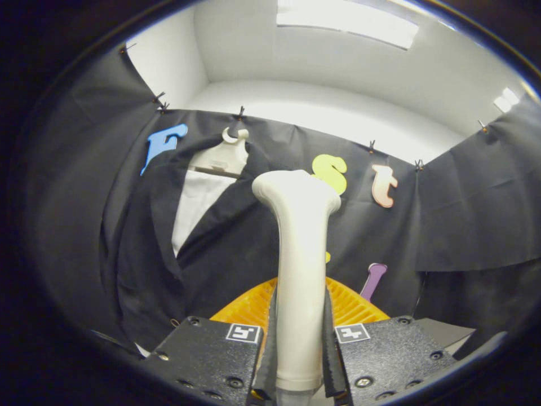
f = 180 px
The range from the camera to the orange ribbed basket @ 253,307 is 9 centimeters.
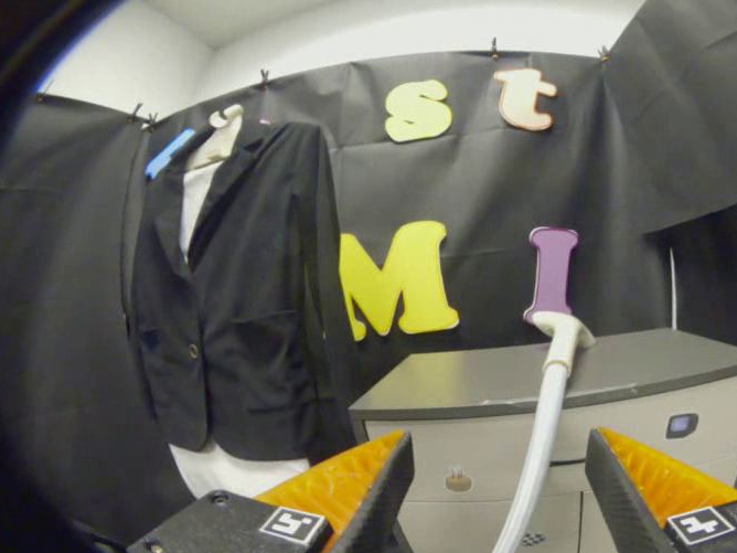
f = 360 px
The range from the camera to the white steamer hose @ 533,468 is 25 centimeters.
